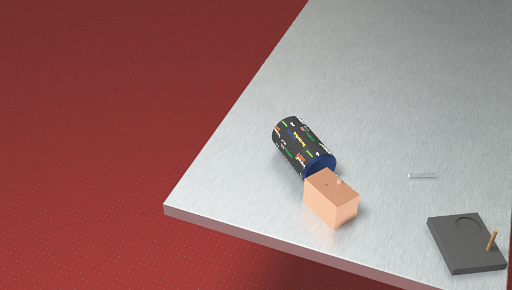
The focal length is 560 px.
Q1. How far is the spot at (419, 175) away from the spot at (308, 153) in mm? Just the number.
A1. 204

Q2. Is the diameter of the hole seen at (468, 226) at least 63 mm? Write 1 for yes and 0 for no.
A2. 0

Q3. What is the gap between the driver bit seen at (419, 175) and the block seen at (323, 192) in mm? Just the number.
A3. 138

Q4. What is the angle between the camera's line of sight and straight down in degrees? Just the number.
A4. 50

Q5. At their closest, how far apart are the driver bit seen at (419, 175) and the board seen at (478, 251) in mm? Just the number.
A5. 96

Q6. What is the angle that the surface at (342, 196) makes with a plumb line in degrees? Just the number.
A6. 90

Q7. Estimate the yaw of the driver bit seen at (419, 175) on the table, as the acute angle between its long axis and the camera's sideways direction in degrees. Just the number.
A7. 1

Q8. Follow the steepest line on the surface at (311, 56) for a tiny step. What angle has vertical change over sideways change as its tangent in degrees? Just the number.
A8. 0

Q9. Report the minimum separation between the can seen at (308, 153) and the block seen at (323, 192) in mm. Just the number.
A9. 14

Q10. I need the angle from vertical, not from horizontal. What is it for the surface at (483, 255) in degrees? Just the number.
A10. 90

